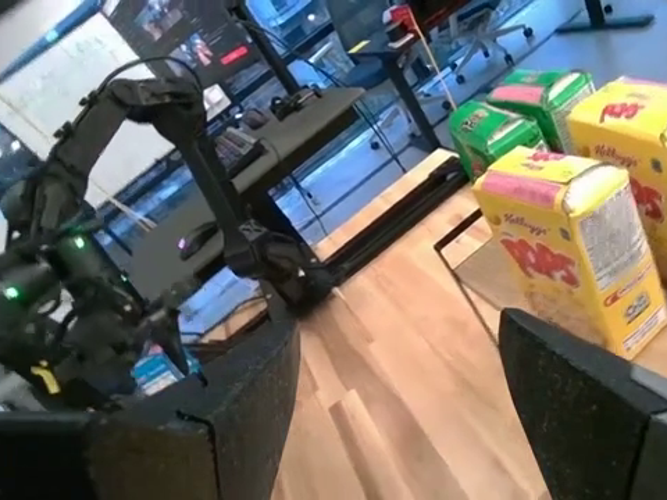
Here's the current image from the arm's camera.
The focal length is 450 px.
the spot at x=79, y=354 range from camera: 51.7 cm
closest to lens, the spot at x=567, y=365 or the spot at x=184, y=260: the spot at x=567, y=365
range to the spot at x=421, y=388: 52.3 cm
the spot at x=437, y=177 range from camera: 84.1 cm
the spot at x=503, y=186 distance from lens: 24.0 cm
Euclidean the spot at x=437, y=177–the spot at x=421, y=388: 44.7 cm
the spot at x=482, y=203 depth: 26.5 cm
